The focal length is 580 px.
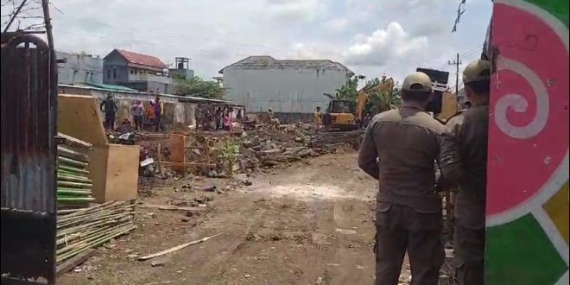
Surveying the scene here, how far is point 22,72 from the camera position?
202cm

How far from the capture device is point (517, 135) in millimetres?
2586

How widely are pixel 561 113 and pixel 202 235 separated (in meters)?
6.45

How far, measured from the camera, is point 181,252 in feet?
23.7

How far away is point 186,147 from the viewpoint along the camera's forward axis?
15602 mm

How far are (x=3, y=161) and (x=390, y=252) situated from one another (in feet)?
8.85

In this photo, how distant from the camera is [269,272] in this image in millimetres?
6398

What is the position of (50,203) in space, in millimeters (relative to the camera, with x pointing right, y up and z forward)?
(-887, -230, 2178)

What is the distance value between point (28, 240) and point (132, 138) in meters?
11.1

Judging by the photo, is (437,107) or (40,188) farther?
(437,107)

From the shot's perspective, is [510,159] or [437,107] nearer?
[510,159]

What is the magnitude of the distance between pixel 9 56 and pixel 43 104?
224mm

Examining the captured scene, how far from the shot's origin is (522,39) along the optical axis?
255cm

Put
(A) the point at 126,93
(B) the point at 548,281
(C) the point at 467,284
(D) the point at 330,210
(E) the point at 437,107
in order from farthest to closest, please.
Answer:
(A) the point at 126,93
(D) the point at 330,210
(E) the point at 437,107
(C) the point at 467,284
(B) the point at 548,281

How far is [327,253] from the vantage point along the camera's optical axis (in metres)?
7.34

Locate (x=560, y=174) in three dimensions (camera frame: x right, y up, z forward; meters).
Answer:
(1.16, -0.14, 2.43)

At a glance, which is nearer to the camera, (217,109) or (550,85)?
(550,85)

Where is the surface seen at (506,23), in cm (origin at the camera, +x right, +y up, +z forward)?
(101, 54, 261)

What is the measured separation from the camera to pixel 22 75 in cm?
202

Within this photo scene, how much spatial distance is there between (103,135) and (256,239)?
2.50m

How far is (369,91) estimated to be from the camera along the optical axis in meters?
29.0

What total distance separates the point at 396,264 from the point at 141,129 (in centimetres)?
2304

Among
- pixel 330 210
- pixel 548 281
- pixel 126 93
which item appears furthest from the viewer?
pixel 126 93
